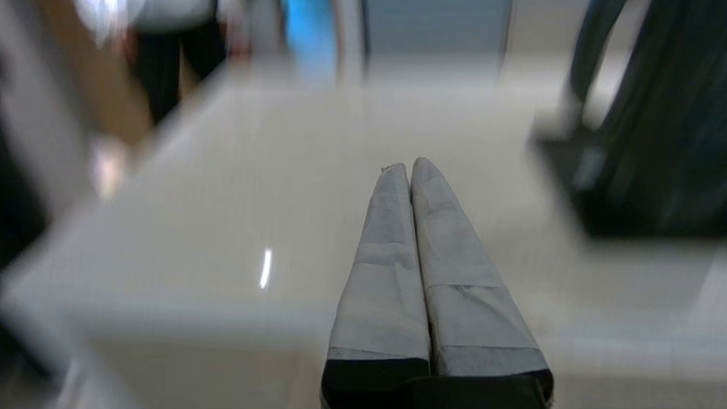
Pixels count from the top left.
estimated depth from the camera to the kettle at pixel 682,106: 356 mm
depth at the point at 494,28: 1963 mm
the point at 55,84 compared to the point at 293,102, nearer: The point at 293,102
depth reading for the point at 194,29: 1582 mm
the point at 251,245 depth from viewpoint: 424 mm
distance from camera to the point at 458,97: 661 mm
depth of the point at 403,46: 2077 mm
